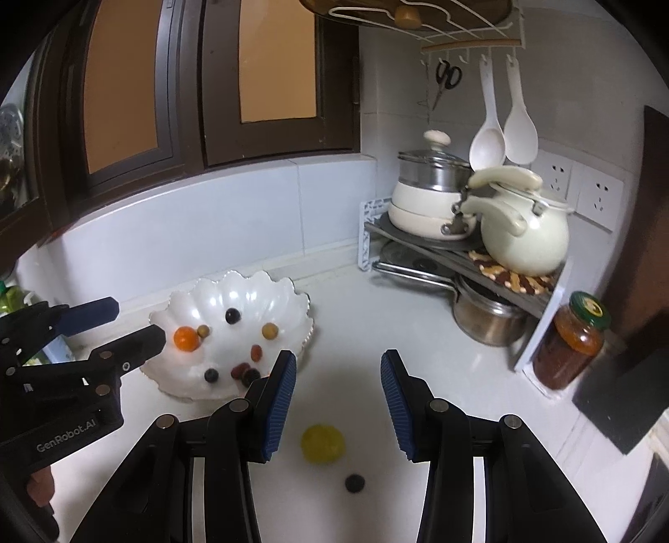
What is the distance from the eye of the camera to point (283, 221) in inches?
19.85

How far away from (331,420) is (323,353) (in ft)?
0.39

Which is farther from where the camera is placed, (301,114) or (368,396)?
(301,114)

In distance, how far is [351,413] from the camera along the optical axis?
304 mm

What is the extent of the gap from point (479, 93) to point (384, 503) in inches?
23.71

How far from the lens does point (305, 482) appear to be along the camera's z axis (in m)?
0.23

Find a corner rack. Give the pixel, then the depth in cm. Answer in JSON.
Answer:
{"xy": [539, 329], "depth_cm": 26.5}

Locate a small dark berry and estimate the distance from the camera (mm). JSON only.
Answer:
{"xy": [354, 483], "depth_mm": 215}

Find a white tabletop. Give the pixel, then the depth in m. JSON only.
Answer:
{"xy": [346, 334], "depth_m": 0.430}

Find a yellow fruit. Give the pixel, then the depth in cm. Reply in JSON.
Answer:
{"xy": [323, 444], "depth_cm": 23.3}

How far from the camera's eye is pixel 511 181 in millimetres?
274

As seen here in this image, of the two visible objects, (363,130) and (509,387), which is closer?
(509,387)

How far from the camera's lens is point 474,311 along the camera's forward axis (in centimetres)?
38.0

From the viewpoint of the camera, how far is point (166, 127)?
1.278ft

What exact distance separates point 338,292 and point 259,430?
465 mm

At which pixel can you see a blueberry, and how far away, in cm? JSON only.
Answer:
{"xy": [210, 374], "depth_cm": 32.4}

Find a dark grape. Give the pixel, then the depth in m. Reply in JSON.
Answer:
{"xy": [232, 315], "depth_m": 0.429}

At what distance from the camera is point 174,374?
0.32 m

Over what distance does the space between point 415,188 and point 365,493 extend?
44.8 cm

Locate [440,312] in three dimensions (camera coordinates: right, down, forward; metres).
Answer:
(0.198, 0.050, 0.471)

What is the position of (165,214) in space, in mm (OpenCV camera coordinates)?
(-312, -131, 377)

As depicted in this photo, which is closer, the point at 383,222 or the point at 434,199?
the point at 434,199

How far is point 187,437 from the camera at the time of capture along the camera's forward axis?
6.3 cm
